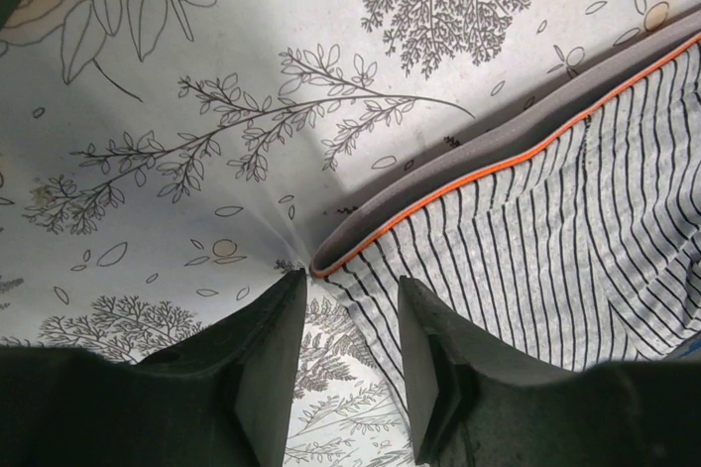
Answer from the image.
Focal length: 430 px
**How far must the end effector move forward until its tips are level with the waistband at column 492, row 150 in centimeters?**
3.4 cm

**Am I to the right of the waistband at column 492, row 150, meaning I should slide left? True or false?**
False

